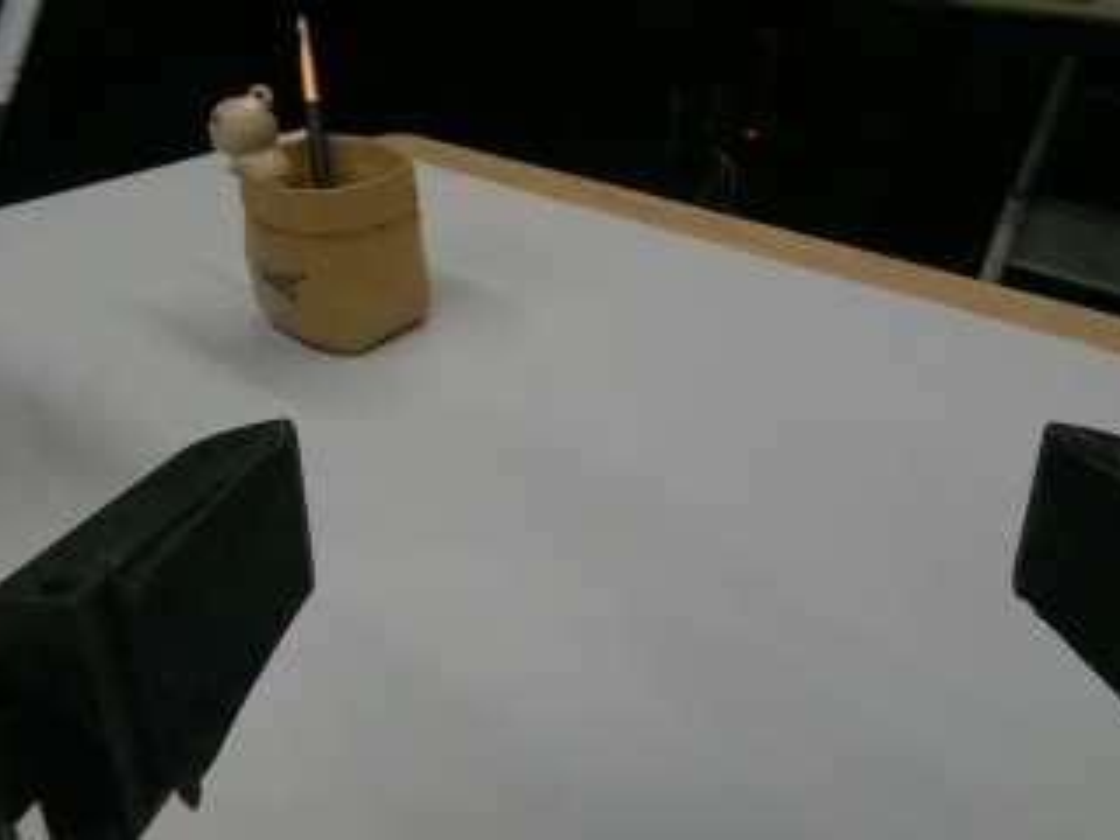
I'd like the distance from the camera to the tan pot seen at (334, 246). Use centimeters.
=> From the lens, the tan pot seen at (334, 246) is about 31.5 centimeters away.
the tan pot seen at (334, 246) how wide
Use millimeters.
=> The width of the tan pot seen at (334, 246) is 76 millimeters.
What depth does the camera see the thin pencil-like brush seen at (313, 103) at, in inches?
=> The estimated depth of the thin pencil-like brush seen at (313, 103) from the camera is 13.6 inches.
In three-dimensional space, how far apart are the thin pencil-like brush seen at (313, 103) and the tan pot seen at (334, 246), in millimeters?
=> As the crow flies, the thin pencil-like brush seen at (313, 103) to the tan pot seen at (334, 246) is 82 millimeters.
